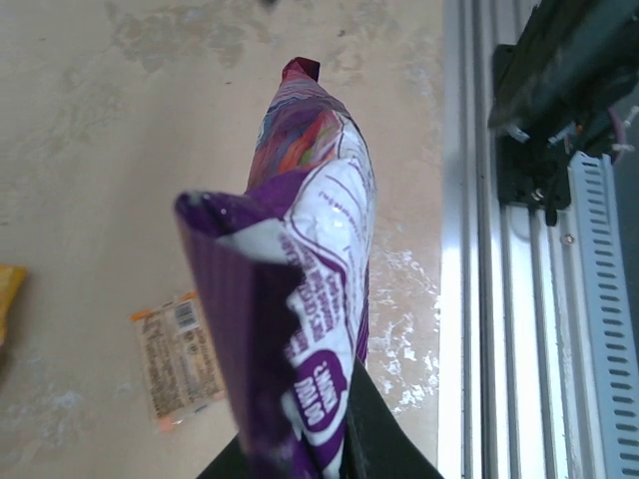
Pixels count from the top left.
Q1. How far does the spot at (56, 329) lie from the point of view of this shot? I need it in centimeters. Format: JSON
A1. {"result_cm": 32.7}

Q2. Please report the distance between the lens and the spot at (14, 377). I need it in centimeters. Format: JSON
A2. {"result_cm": 31.3}

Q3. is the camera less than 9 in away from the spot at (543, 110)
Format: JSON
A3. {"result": false}

